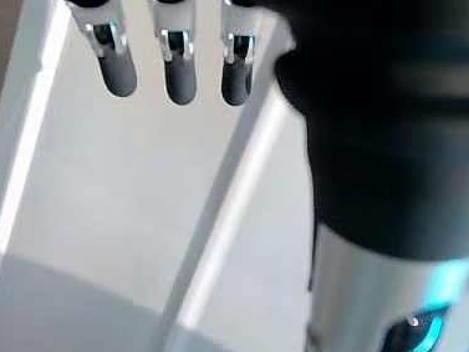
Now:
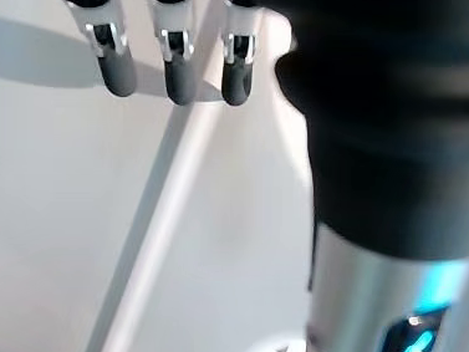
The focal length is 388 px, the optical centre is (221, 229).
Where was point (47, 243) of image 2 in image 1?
[106, 268]
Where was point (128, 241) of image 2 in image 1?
[179, 269]
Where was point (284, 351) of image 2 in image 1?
out of view
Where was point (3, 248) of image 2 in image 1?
[65, 270]
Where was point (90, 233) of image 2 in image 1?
[144, 260]
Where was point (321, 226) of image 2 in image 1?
on the gripper
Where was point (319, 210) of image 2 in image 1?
on the gripper
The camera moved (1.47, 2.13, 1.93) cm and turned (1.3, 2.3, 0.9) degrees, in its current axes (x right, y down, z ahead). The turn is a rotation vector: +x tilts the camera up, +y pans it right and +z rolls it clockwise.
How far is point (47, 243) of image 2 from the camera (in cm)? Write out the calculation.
Match in image 1: (106, 268)
Lens distortion: small
Corrected for the turn = (106, 268) rotated by (-1.3, -2.3, -0.9) degrees = (89, 279)
Shift in x = 89 - 47 = 42 px
Pixels from centre = 89 - 221 = -132 px
Depth = (focal length * move right - pixels from centre * move ahead) / shift = (388 * 1.47 - (-132) * 1.93) / 42 = (570.36 - (-254.76)) / 42 = 825.12 / 42 = 19.6 cm
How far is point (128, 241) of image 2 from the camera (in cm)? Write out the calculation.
Match in image 1: (179, 269)
Lens distortion: small
Corrected for the turn = (179, 269) rotated by (-1.3, -2.3, -0.9) degrees = (164, 279)
Shift in y = 279 - 241 = 38 px
Pixels from centre = 279 - 229 = 50 px
Depth = (focal length * move down - pixels from centre * move ahead) / shift = (388 * 2.13 - 50 * 1.93) / 38 = (826.44 - 96.5) / 38 = 729.94 / 38 = 19.2 cm
